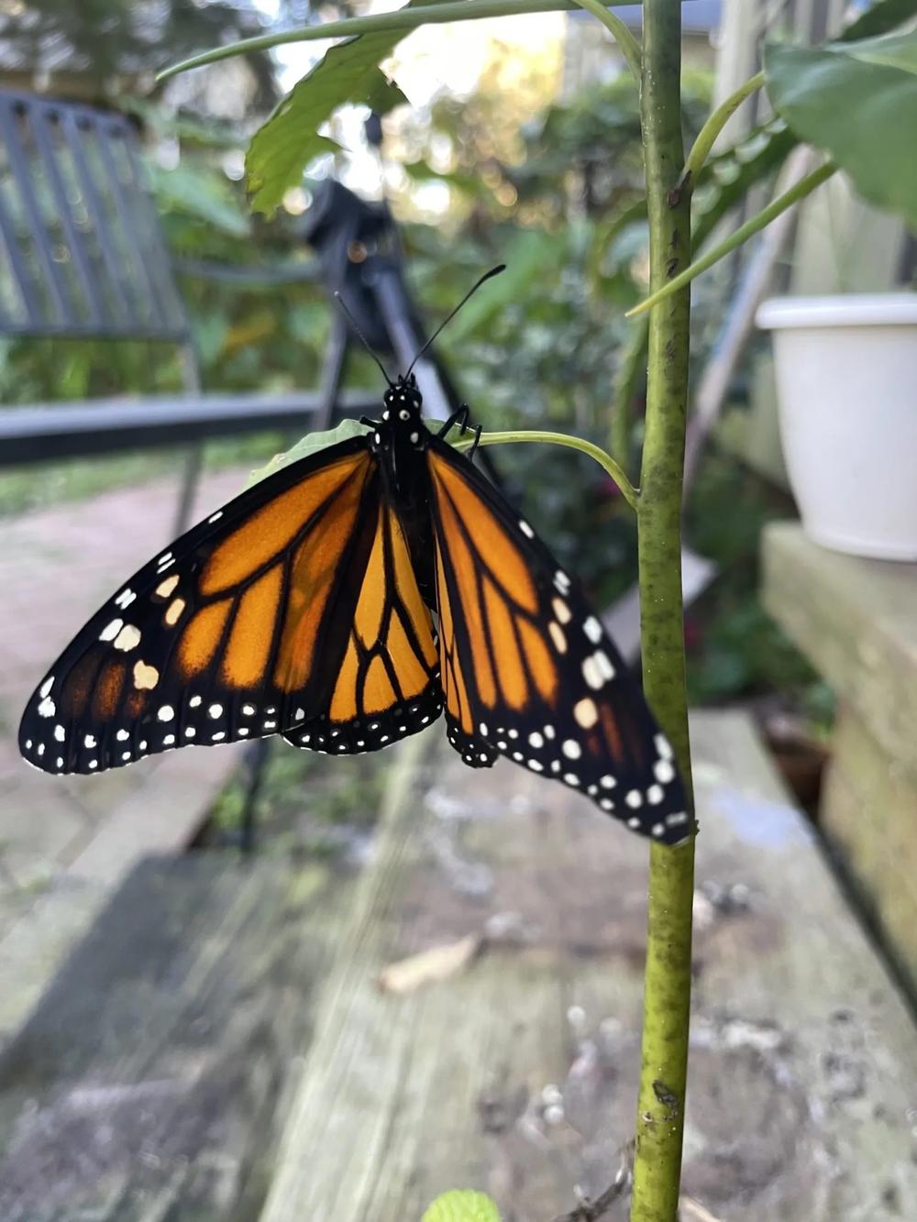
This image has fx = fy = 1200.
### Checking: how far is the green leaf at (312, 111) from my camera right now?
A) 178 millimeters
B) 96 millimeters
A) 178 millimeters

